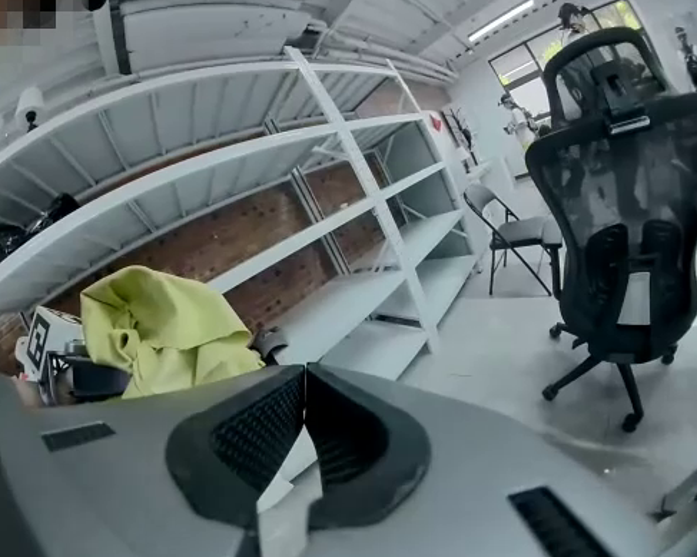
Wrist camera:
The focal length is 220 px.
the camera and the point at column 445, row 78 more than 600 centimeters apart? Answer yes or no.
no
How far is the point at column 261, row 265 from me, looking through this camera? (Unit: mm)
702
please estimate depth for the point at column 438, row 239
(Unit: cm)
142.3
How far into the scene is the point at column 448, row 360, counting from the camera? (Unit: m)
1.233
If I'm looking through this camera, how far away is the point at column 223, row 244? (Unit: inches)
46.2
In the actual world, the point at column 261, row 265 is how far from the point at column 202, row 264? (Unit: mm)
679
